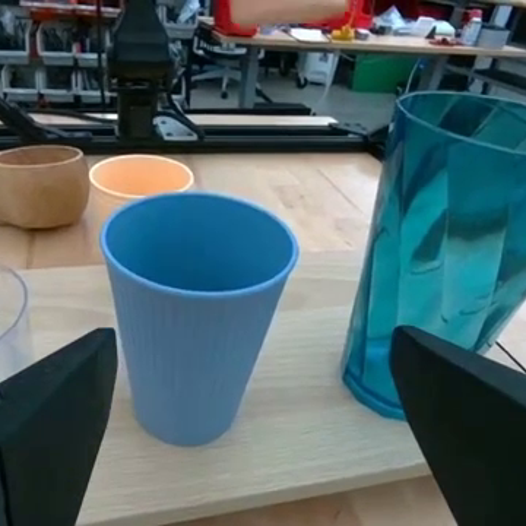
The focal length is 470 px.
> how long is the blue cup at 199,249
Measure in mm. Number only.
115
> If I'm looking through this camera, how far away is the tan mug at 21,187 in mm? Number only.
442
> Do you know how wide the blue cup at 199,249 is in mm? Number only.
67
